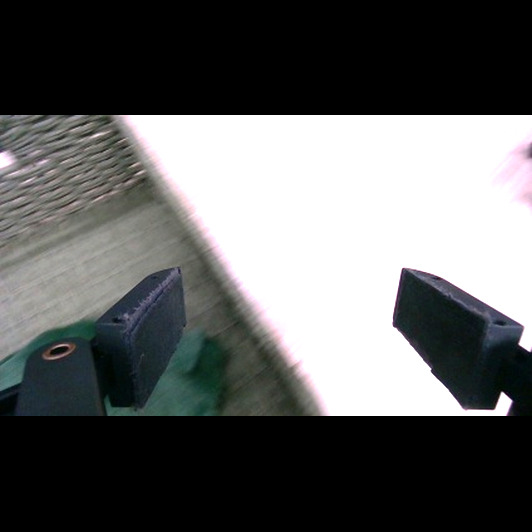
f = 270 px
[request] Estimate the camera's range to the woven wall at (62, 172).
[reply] It's roughly 24.3 cm from the lens.
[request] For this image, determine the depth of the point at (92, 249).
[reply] That's 26.7 cm.
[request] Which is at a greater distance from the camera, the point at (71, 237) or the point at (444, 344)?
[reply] The point at (71, 237) is farther.
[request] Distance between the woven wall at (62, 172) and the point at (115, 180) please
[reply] Roughly 4.5 cm.
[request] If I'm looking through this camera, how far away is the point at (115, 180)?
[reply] It's roughly 27.9 cm from the lens.
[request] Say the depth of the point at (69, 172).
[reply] It's roughly 24.7 cm from the lens.
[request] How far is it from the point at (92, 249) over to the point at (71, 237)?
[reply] About 2.8 cm, straight-line.
